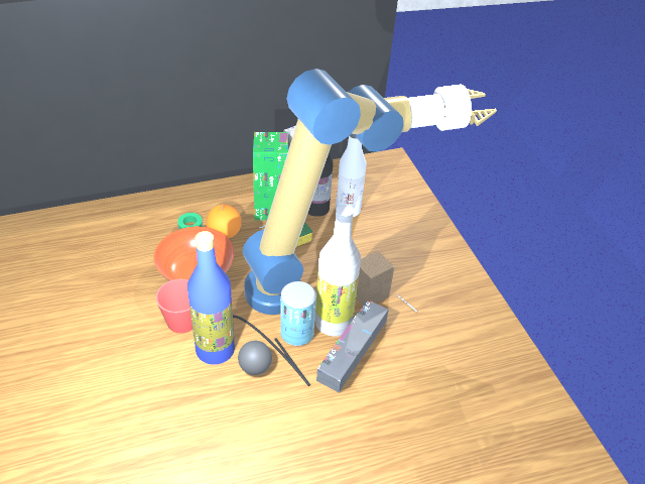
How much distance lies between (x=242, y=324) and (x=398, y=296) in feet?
1.087

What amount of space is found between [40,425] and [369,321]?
63.1 cm

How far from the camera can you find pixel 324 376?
1252 millimetres

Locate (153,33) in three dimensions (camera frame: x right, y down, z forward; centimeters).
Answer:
(-38.6, -47.6, 154.0)

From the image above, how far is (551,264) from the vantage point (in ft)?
8.605

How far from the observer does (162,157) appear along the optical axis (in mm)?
1782

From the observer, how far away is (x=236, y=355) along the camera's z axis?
1306 mm

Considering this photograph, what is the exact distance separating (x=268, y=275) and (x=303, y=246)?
24.3 centimetres

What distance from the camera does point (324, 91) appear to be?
3.625 feet

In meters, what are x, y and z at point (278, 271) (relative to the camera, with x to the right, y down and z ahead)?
(-0.084, 0.057, 1.303)

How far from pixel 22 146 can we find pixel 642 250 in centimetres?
225.3

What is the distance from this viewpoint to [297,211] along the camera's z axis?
4.068ft

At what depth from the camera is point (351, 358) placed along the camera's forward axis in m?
1.267

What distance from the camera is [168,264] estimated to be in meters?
1.446

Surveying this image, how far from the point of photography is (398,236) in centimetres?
156.4

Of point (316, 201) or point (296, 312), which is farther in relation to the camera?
point (316, 201)

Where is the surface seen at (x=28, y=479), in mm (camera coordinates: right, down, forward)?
(-487, 394, 1104)

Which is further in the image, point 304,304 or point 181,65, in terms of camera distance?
point 181,65

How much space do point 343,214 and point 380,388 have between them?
345 mm

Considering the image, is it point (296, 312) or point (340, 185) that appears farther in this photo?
point (340, 185)

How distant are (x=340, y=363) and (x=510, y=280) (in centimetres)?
145.4
